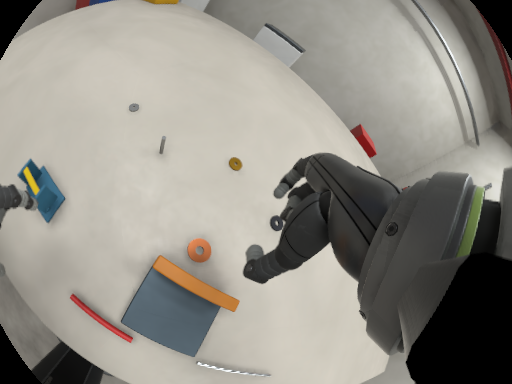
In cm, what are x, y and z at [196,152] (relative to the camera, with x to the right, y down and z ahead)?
(-13.0, -8.6, 35.7)

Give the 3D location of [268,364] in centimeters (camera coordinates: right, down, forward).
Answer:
(2.8, 38.4, 24.9)

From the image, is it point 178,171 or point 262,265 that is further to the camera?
point 178,171

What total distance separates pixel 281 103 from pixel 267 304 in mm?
705

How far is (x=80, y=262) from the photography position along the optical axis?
6.18 inches

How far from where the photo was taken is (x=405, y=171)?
2.843 m

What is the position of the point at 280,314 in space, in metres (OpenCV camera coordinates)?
(0.055, 0.275, 0.319)

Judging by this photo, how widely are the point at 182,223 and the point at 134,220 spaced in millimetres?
88

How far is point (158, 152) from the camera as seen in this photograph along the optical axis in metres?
0.306

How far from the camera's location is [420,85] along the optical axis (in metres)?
1.576

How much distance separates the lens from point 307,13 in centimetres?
161.6

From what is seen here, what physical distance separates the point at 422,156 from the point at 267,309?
4182 mm

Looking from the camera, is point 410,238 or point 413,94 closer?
point 410,238

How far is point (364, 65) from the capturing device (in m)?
1.913

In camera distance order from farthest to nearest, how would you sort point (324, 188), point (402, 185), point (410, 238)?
point (402, 185) → point (324, 188) → point (410, 238)

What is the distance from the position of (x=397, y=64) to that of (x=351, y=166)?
3.410m

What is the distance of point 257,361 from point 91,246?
0.387 metres

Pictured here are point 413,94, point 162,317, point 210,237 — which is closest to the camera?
point 162,317

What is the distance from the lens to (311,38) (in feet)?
6.394

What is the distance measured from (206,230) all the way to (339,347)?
1.919 feet

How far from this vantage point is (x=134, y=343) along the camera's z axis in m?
0.153

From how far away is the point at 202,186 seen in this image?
0.337 meters

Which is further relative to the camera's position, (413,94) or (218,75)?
(413,94)
